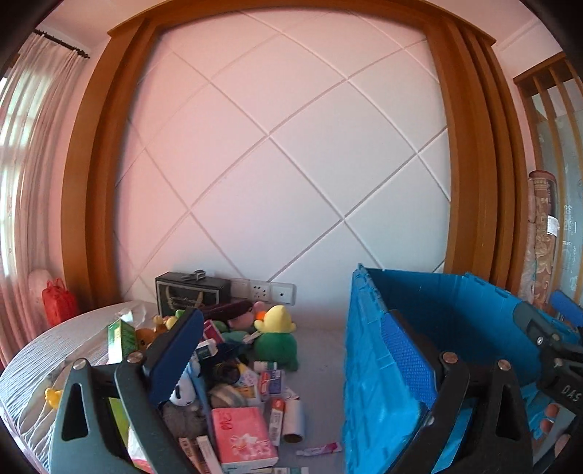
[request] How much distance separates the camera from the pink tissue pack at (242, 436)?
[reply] 25.8 cm.
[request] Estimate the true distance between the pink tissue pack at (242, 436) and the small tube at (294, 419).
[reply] 13.4 cm.
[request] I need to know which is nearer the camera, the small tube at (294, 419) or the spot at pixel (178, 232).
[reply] The small tube at (294, 419).
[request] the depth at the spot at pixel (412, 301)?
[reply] 61.6 cm.
